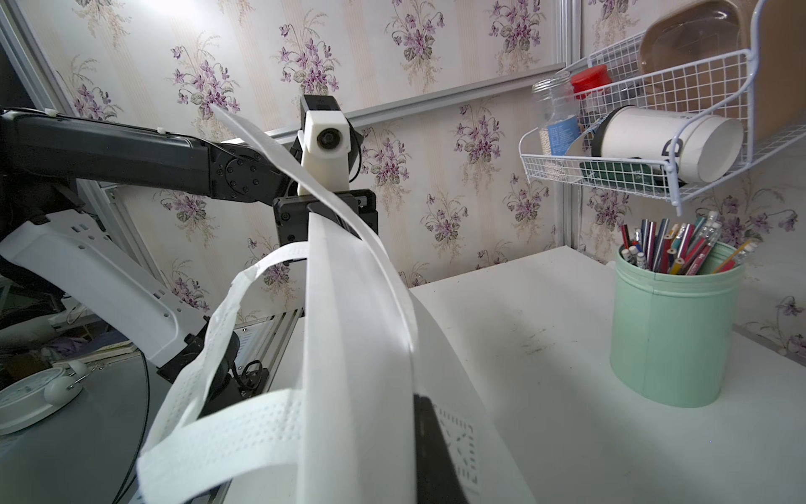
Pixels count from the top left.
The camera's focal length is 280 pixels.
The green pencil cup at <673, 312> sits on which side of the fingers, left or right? Right, judging by the image.
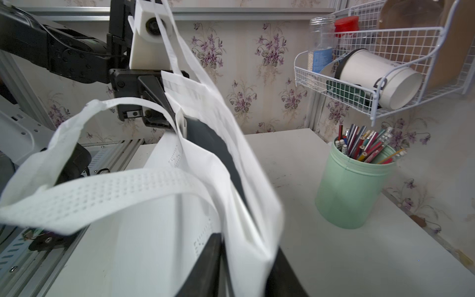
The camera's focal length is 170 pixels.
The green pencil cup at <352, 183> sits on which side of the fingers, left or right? Right, judging by the image.
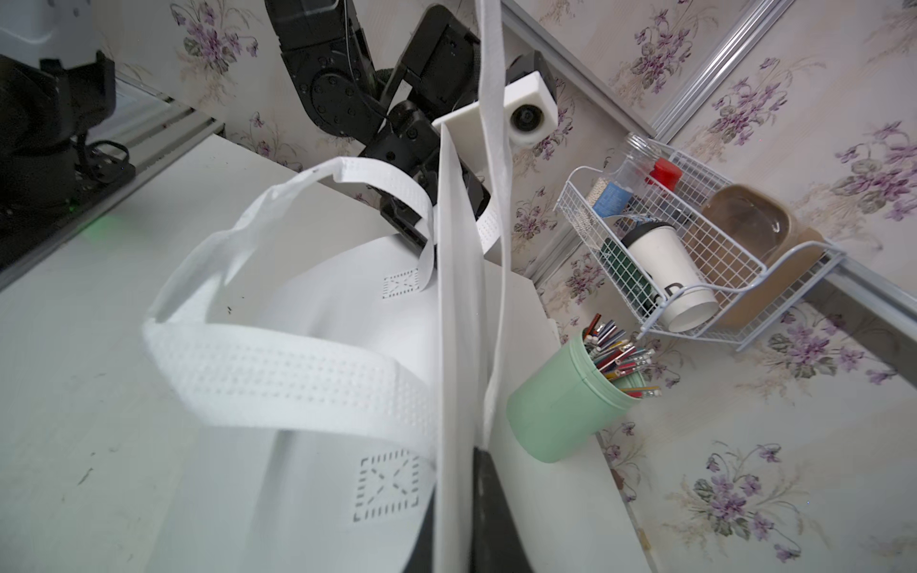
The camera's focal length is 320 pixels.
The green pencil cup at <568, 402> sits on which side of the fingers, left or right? Right, judging by the image.
